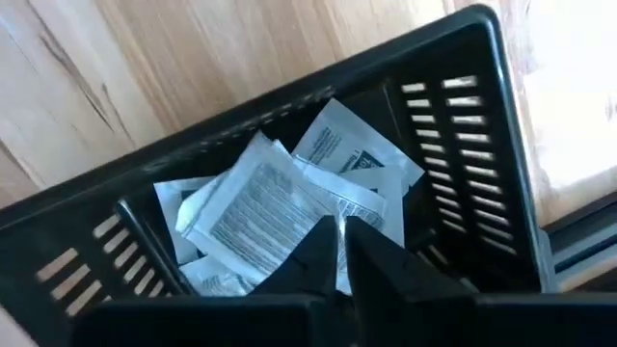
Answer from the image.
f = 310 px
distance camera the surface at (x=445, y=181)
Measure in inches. 5.4 in.
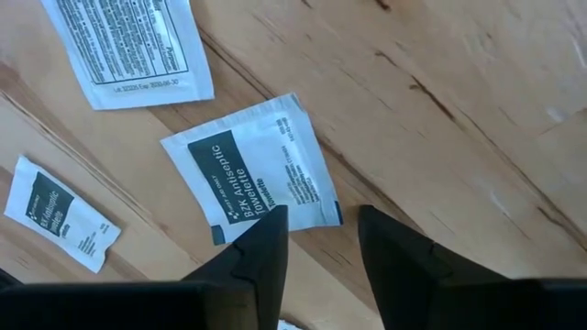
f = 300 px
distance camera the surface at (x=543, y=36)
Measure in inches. 2.7 in.
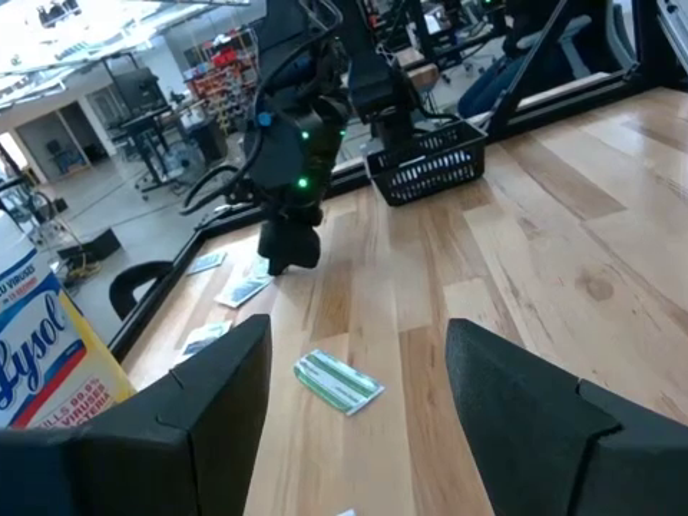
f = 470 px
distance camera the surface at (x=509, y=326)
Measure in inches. 14.1 in.
